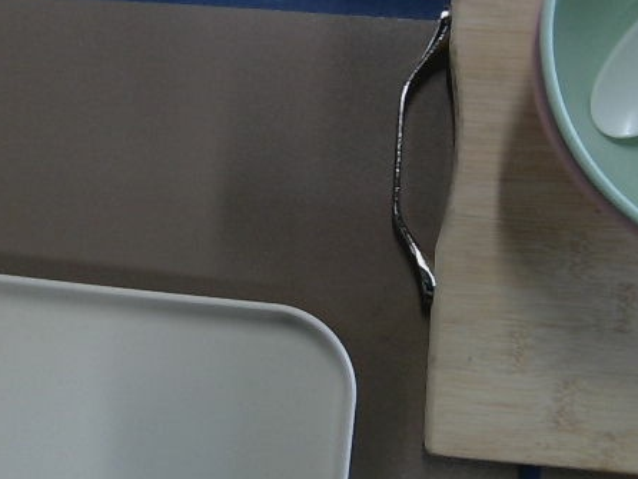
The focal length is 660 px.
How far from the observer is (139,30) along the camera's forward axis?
0.28 m

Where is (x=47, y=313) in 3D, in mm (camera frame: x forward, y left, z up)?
(290, 115, -32)

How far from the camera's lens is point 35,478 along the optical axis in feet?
0.96

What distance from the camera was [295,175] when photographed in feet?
0.91

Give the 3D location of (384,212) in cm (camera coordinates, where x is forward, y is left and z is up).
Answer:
(27.3, -2.7, 1.1)

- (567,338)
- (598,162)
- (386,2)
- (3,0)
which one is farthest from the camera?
(3,0)

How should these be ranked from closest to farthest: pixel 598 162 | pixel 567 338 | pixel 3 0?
pixel 598 162, pixel 567 338, pixel 3 0

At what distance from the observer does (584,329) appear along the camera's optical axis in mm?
248

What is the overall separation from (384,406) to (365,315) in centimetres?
3.8

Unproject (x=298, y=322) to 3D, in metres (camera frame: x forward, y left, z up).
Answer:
(0.276, 0.008, -0.034)

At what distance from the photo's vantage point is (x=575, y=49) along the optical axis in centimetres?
21.0

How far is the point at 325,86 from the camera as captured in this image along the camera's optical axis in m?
0.28

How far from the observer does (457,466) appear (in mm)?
270

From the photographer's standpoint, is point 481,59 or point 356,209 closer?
point 481,59

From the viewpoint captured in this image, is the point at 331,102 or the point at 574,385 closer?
the point at 574,385

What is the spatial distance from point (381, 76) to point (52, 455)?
212mm

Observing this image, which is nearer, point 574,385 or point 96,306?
point 574,385

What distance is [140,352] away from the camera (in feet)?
0.94

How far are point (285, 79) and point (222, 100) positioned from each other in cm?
2.8

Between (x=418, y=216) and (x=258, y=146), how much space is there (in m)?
0.07

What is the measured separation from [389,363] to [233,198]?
0.10 m

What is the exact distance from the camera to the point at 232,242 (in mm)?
281

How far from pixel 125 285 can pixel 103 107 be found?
7.6 centimetres
